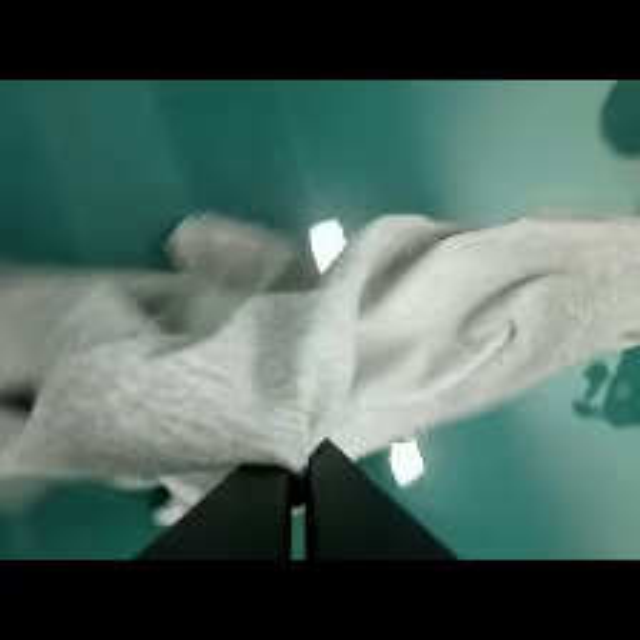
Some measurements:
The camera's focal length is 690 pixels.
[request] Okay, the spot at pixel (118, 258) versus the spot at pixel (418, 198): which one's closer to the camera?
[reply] the spot at pixel (118, 258)
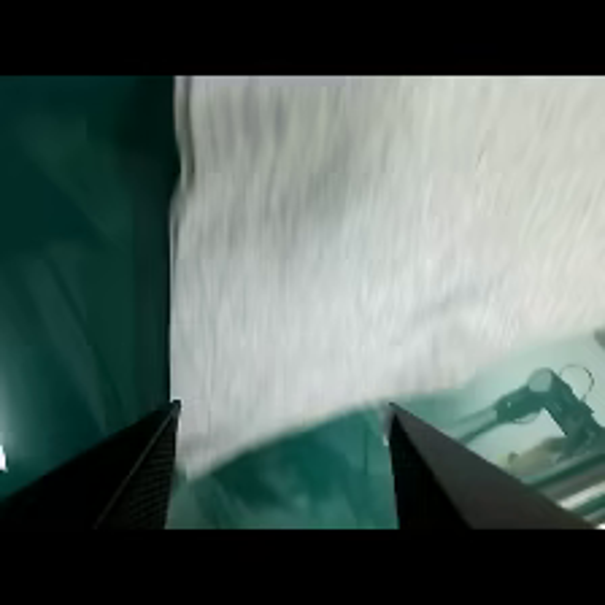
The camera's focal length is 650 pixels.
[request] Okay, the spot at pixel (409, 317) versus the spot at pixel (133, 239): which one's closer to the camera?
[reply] the spot at pixel (133, 239)
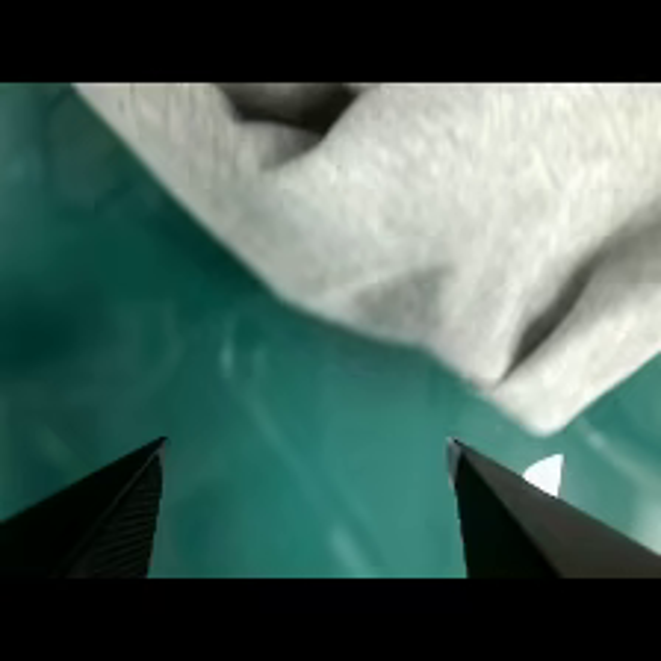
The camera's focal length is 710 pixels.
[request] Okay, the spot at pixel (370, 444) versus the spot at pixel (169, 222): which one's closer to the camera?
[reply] the spot at pixel (169, 222)
